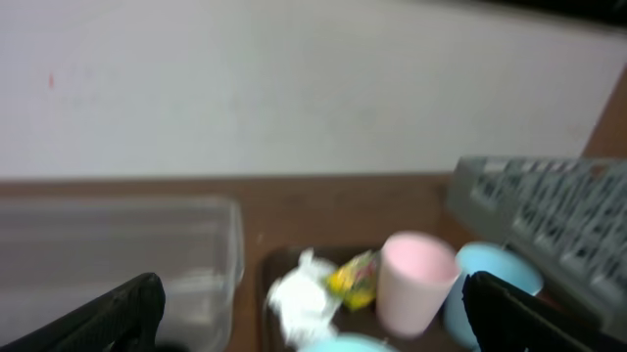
Operator: Give the along-axis distance from the fingertip plane to the white tissue. Answer in centimetres. Leave out the unit.
Robot: 17.5
Operator: I need to center on the white tissue. Shift left or right?
Robot: left
Operator: Which way is the light-blue cup at pixel column 482, row 257 from the gripper, left or right?
Robot: right
